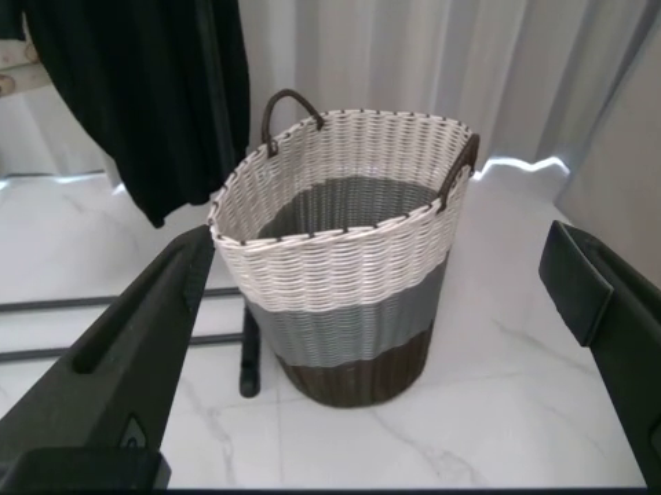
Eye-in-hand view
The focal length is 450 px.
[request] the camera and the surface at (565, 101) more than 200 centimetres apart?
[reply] No.
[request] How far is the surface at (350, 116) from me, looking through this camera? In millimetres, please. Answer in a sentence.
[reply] The surface at (350, 116) is at a depth of 845 millimetres.
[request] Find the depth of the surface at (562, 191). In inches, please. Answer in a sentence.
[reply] The surface at (562, 191) has a depth from the camera of 55.8 inches.
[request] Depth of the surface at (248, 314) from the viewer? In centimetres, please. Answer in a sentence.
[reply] The surface at (248, 314) sits 101.1 centimetres from the camera.
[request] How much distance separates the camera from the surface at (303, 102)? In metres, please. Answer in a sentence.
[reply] Measured from the camera, the surface at (303, 102) is 0.779 metres away.
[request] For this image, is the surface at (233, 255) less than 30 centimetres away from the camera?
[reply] No.
